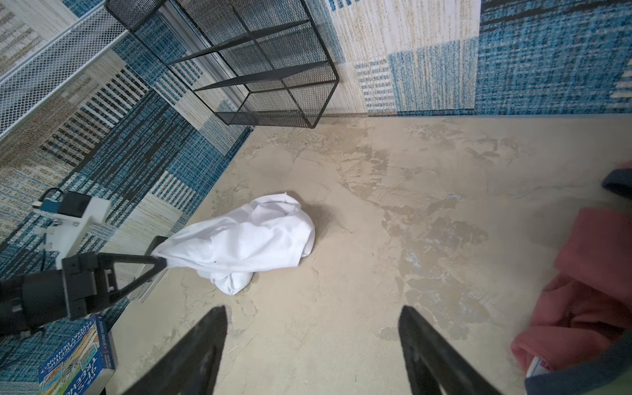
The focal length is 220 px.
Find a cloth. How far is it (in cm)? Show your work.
Position in the image: (262, 237)
Edge pixels: (222, 215), (250, 279)
Size in the image = sqrt((250 - 222)^2 + (279 - 215)^2) = 70 px
Physical size: about 12.0 cm
Distance from the camera = focal length * physical size / size in the image = 220 * 12.0 / 70 = 37.7 cm
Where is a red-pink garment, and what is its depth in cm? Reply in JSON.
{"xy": [558, 333], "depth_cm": 18.1}
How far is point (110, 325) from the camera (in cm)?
58.9
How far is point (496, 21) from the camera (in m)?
0.279
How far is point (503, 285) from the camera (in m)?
0.236
